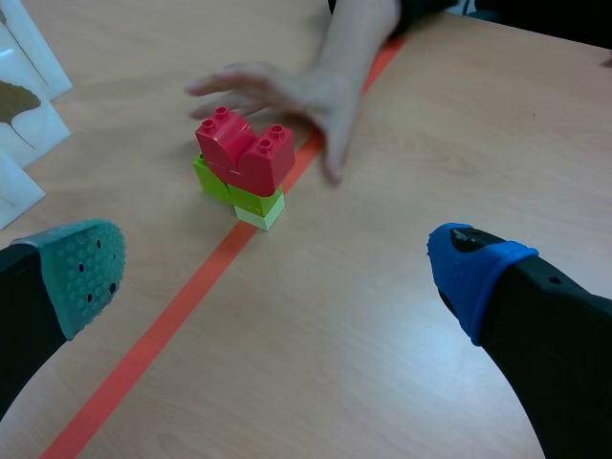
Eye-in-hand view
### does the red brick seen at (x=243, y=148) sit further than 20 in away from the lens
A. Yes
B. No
B

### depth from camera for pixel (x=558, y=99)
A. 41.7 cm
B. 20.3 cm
A

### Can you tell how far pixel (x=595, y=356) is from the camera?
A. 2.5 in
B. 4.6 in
A

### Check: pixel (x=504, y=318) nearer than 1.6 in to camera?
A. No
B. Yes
A

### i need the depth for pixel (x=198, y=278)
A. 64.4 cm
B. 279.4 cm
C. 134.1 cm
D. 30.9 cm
D

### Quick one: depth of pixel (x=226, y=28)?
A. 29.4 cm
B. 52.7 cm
B

